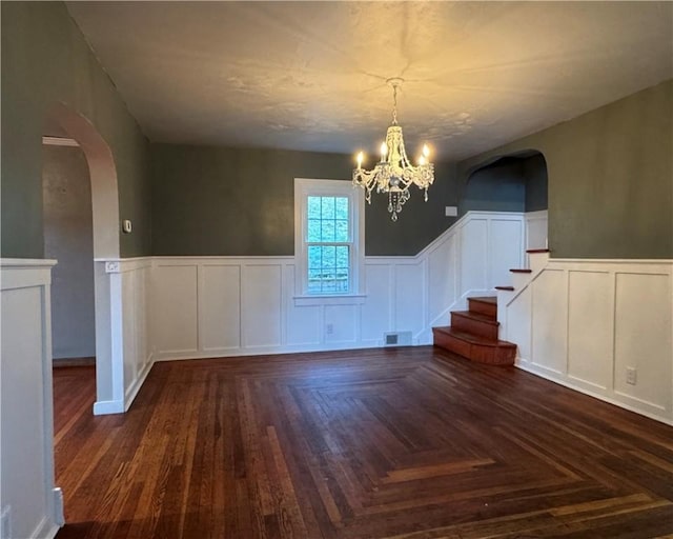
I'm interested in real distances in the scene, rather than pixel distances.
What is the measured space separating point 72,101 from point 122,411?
225cm

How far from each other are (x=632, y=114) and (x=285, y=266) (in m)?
3.72

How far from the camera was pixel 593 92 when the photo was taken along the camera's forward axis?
3.16 meters

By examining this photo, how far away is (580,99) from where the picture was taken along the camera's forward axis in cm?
332

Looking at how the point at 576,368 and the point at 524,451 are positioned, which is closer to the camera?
the point at 524,451

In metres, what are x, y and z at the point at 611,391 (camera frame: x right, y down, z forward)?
(2.31, 1.02, 3.41)

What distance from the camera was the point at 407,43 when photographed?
236 centimetres

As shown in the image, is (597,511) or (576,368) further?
(576,368)

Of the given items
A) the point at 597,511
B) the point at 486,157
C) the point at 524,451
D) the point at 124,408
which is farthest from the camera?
the point at 486,157

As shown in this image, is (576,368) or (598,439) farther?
(576,368)

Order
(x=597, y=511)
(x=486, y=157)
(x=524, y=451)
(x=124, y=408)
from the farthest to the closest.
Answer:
(x=486, y=157), (x=124, y=408), (x=524, y=451), (x=597, y=511)

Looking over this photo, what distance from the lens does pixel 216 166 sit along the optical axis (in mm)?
4859

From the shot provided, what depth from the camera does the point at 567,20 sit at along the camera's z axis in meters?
2.16

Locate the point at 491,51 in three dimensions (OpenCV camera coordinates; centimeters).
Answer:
(95, -134, 248)

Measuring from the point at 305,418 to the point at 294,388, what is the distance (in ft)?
2.23

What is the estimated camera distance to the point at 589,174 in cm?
366

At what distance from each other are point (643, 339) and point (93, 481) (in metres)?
3.89

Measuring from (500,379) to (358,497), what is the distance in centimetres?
247

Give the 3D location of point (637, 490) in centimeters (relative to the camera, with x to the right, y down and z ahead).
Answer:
(158, 116, 213)

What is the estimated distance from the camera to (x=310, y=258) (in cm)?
518

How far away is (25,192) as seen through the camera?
5.30ft

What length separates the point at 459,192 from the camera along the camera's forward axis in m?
5.62

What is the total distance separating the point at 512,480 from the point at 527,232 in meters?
4.37
